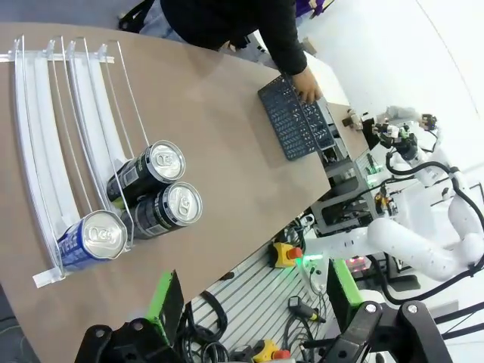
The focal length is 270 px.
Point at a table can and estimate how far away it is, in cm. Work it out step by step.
Pixel: (172, 209)
Edges: (158, 192), (172, 231)
Apparent size = √((172 − 158)² + (231 − 192)²) = 41 px
Actual size ≈ 5.3 cm
Distance = focal length × actual size / apparent size = 270 × 5.3 / 41 = 34.9 cm
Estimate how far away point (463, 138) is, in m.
3.220
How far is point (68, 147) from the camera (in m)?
0.370
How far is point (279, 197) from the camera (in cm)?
81.2
